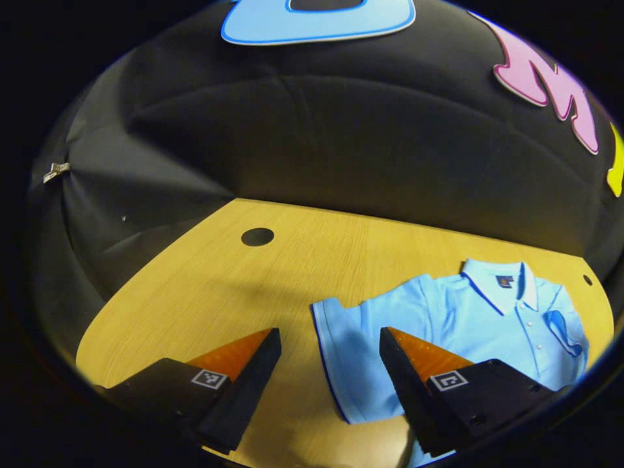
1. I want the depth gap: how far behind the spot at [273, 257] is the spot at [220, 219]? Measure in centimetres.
9 cm
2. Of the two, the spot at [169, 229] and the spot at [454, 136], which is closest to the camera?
the spot at [454, 136]
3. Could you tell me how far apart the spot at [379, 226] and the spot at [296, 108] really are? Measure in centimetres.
26 cm
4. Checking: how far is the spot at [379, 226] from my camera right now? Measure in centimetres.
35 cm
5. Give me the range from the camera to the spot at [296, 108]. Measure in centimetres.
24 cm
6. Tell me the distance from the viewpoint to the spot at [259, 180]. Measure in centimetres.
37 cm
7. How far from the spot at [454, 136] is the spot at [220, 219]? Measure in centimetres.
41 cm
